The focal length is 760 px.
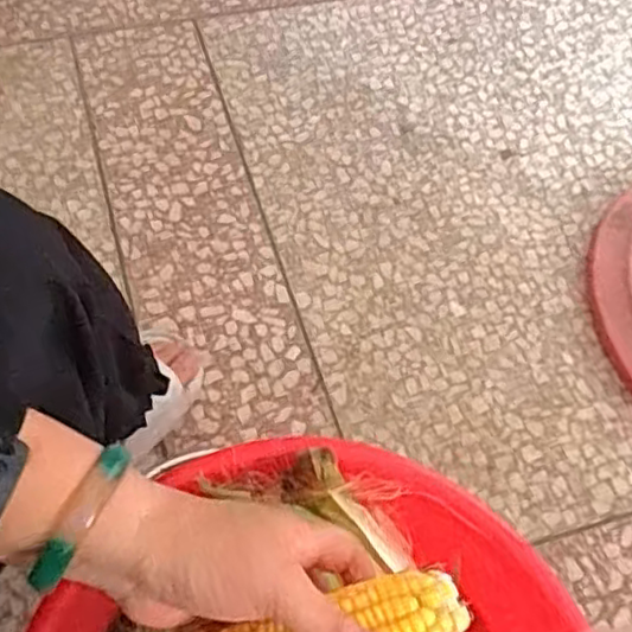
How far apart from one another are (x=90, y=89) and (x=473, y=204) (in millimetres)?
503

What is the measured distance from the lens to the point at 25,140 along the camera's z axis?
2.865 feet

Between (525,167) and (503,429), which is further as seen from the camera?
(525,167)

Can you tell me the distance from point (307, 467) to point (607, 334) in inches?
21.44

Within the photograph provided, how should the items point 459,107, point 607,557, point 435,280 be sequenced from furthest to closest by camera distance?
point 459,107 → point 435,280 → point 607,557

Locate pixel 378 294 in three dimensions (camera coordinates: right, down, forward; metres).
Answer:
(0.068, -0.027, 0.864)

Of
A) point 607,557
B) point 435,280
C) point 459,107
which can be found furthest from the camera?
point 459,107

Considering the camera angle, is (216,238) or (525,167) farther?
(525,167)

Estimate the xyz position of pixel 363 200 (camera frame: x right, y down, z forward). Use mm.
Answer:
(56, -141, 912)

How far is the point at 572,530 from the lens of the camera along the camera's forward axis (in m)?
0.788

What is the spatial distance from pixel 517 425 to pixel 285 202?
34.9cm

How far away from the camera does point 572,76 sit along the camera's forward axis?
1.035 metres

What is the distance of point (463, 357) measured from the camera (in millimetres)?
847

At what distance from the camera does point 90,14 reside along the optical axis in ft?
3.175

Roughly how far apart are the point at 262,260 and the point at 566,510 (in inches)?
15.50

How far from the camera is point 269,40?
3.230ft

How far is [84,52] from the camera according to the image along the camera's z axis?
937mm

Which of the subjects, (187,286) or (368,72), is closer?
(187,286)

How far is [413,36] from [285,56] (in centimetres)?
18.8

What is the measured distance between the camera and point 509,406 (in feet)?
2.727

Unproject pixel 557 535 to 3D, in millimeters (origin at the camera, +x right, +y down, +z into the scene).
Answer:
(225, 202, 784)

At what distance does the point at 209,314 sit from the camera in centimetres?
82.2

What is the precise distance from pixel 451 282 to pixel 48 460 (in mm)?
639
